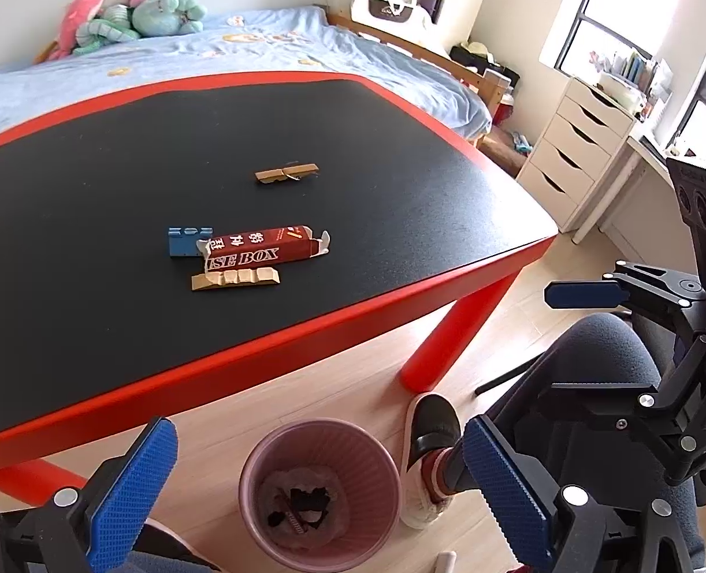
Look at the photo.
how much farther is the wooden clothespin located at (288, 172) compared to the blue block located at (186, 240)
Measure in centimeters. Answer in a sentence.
Depth difference is 9.0 cm.
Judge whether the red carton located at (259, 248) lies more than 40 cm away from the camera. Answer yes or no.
no
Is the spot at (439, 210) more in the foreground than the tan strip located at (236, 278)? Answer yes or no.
no
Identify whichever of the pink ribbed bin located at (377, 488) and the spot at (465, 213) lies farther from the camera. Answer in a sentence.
The pink ribbed bin located at (377, 488) is deeper.
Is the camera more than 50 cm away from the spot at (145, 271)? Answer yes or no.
no
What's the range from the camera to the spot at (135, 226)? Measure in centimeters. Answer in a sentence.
It's roughly 24.3 cm from the lens.
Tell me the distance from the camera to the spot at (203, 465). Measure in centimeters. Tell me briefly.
53.3 cm or so.
